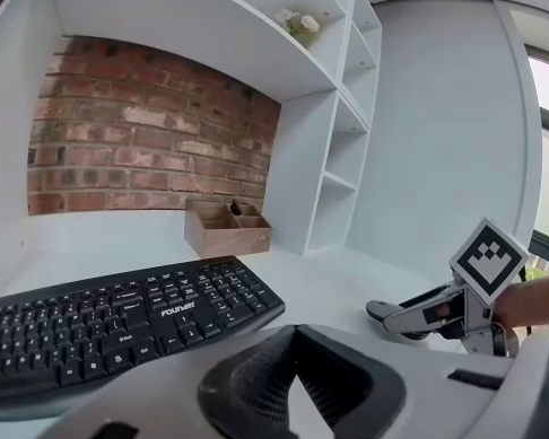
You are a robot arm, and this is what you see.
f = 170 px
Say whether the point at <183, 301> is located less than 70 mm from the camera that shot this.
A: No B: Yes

A

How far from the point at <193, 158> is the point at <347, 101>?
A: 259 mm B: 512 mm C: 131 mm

B

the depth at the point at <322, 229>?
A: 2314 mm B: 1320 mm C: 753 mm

C

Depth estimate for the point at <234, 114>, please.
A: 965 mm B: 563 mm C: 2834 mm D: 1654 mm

B

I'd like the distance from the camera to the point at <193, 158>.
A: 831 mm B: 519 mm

B

